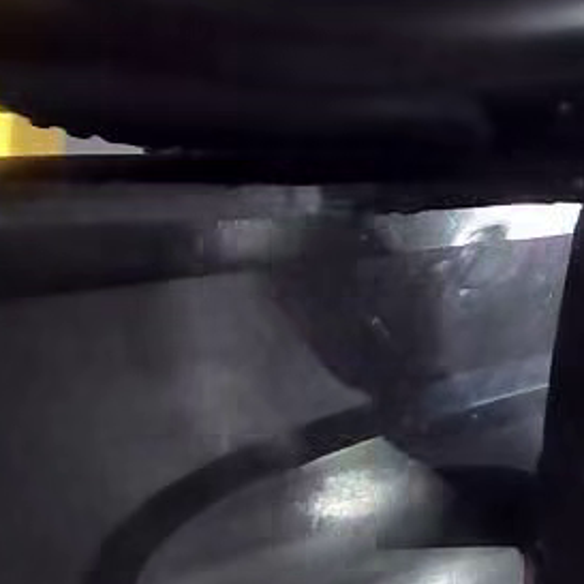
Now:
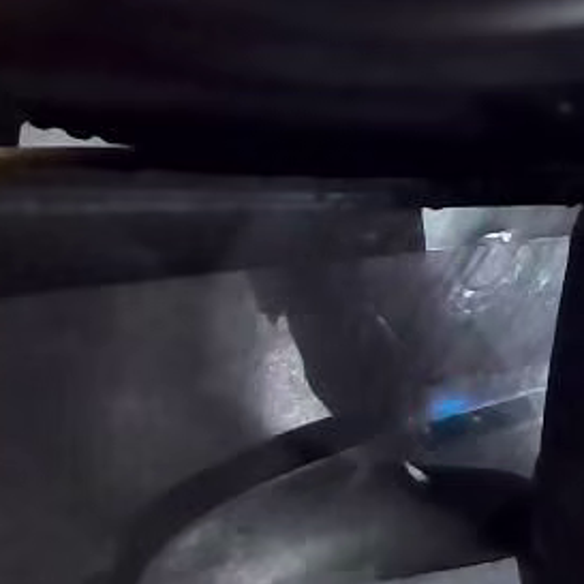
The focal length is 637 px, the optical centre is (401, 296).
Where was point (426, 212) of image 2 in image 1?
moved
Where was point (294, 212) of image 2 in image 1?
moved
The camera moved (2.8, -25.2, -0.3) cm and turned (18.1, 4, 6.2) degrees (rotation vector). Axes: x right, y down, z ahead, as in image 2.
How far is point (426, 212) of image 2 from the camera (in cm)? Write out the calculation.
Match in image 1: it moved, so can't triangulate
Estimated depth: about 8.7 cm
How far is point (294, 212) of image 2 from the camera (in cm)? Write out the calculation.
Match in image 1: it moved, so can't triangulate
Estimated depth: about 8.2 cm
